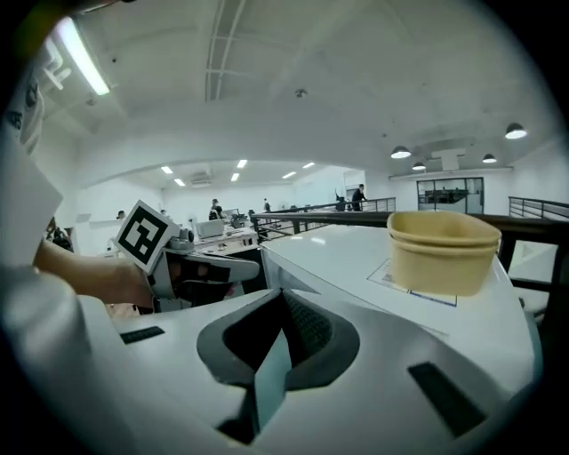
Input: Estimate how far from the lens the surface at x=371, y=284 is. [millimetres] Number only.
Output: 119
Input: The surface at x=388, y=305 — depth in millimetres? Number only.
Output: 86
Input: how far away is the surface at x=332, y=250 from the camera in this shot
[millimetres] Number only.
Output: 245
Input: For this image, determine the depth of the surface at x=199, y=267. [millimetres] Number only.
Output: 140
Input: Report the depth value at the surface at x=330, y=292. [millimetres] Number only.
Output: 146
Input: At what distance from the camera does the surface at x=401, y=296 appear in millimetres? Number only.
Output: 87
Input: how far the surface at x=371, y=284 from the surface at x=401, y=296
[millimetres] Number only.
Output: 34
